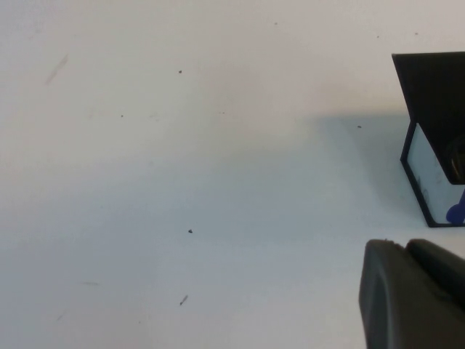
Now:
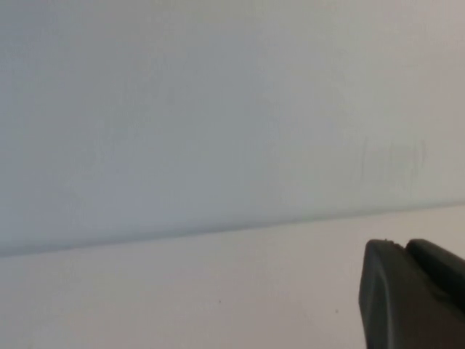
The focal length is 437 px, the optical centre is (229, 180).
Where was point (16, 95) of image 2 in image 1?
out of view
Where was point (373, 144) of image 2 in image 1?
out of view
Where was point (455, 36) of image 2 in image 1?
out of view
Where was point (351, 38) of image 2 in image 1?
out of view
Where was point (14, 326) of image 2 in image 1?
[35, 38]
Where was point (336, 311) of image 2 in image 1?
[401, 30]
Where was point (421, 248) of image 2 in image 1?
on the gripper
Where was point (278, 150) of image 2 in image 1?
out of view
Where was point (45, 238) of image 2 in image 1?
out of view
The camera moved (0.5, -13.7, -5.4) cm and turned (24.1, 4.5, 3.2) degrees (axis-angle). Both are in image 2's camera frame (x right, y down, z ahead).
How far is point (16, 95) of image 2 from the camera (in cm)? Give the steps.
Match in image 1: out of view, so can't triangulate
Depth ≈ 70.3 cm
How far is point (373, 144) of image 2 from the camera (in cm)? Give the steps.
Match in image 1: out of view, so can't triangulate
Depth ≈ 79.6 cm
